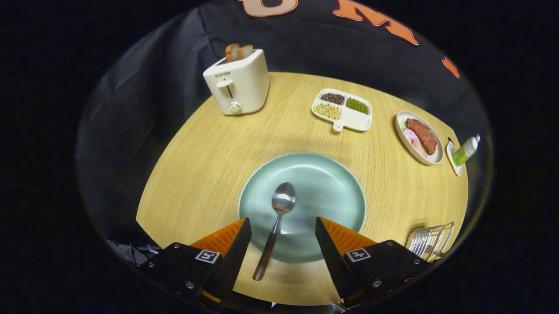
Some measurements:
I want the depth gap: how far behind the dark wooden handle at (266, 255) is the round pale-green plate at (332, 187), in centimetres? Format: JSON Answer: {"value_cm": 8.0}
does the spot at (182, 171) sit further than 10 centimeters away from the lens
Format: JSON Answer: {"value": true}
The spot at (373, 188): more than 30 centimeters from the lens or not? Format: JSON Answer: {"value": false}
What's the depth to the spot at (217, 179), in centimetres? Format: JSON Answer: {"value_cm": 27.5}
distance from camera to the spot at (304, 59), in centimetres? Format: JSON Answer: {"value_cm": 49.2}
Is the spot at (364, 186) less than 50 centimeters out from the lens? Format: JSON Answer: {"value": true}
